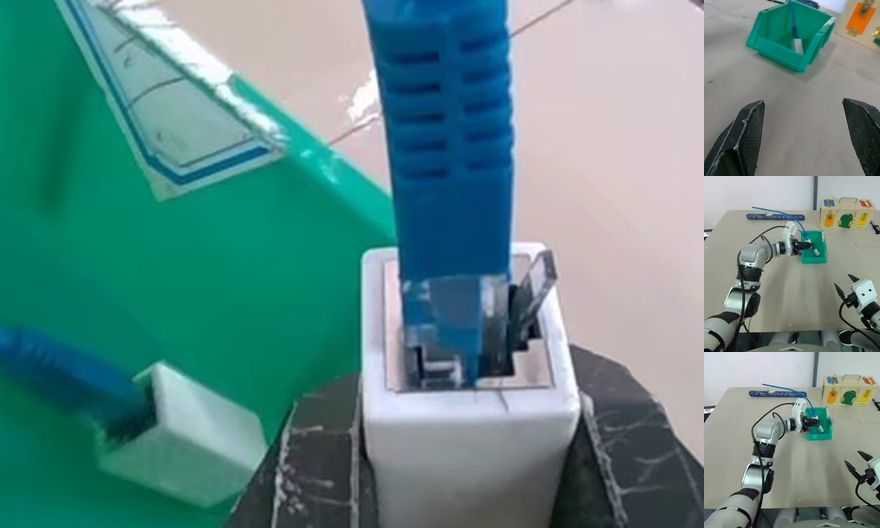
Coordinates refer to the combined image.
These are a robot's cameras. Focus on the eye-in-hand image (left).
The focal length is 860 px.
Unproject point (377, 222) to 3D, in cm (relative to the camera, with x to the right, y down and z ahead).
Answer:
(0.5, -0.8, 17.6)

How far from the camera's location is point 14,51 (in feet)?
0.66

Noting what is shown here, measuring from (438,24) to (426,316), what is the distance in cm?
2.3

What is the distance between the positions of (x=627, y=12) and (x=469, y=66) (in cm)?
51.3

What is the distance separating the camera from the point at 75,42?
0.19m

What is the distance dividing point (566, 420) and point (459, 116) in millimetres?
27

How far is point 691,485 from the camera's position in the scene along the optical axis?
6.6 centimetres

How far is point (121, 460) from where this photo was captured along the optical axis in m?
0.18

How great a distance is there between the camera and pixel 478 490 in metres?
0.08

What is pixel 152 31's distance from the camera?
0.19 meters

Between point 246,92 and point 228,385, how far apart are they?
70mm

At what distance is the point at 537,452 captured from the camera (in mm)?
74

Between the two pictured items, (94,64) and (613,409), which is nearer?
(613,409)

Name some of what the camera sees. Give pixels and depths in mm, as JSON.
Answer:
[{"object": "white coupler", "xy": [468, 437], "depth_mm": 73}, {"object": "pale block", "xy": [179, 437], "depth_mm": 175}]

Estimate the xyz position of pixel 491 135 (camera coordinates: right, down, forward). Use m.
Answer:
(0.011, -0.010, 0.069)

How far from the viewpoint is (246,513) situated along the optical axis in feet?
0.22

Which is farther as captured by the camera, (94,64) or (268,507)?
(94,64)
